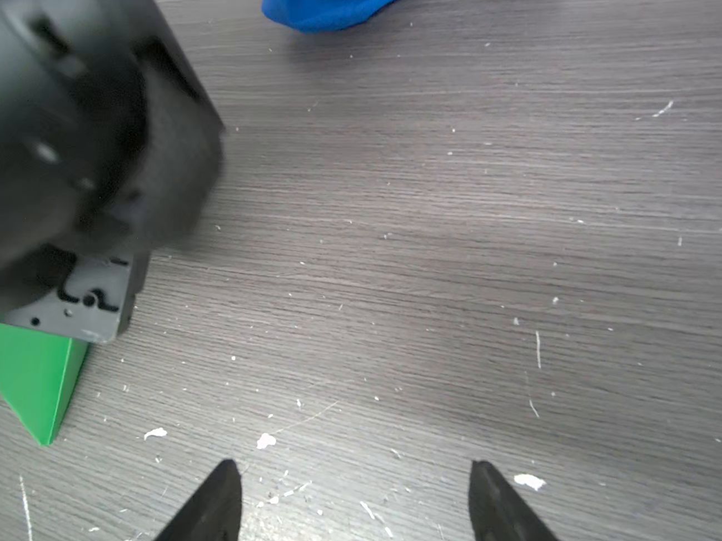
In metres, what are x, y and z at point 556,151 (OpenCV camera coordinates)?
(0.107, -0.061, 0.206)

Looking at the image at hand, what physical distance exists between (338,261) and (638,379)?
6.23 inches

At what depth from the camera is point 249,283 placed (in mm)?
236

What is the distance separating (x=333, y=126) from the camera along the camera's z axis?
0.807ft

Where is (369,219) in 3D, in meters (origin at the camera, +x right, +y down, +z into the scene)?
(0.005, -0.029, 0.225)

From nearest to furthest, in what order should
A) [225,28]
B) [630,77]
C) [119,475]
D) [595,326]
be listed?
[595,326] < [630,77] < [119,475] < [225,28]

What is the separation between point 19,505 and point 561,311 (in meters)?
0.352

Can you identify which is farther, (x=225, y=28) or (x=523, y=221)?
(x=225, y=28)

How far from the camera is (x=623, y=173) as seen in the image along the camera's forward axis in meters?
0.195

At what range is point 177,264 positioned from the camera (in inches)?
9.98

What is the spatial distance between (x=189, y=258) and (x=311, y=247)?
8.9cm

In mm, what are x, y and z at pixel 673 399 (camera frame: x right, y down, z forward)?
(139, 54, 169)

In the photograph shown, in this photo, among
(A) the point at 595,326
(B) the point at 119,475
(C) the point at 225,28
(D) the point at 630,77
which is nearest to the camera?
(A) the point at 595,326

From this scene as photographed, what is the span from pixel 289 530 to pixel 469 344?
13.1 cm

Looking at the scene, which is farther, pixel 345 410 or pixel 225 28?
pixel 225 28

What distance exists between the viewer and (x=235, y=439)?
0.216 metres

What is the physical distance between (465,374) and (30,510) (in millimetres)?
288

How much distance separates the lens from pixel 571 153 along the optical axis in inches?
8.03

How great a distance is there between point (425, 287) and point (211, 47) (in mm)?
248

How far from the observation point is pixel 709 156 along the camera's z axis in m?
0.187

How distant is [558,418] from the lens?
0.178 metres

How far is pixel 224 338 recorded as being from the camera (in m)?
0.232

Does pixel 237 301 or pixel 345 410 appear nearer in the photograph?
pixel 345 410
